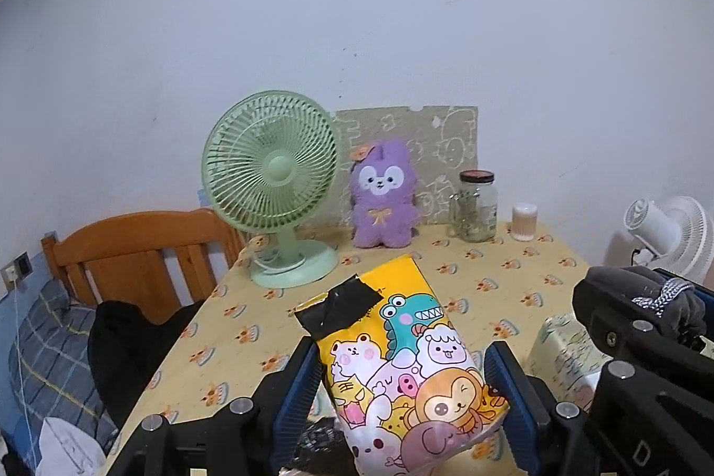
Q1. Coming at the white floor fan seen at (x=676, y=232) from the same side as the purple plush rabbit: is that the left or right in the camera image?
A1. left

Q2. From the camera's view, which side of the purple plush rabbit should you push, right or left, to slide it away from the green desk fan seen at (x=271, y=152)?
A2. left

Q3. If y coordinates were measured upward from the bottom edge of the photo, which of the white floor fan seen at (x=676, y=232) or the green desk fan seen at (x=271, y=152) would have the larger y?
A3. the green desk fan

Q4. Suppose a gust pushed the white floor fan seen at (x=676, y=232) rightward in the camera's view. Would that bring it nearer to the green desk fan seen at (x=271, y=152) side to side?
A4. no

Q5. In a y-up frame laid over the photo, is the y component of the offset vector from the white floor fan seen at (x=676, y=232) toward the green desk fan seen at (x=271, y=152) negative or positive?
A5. positive

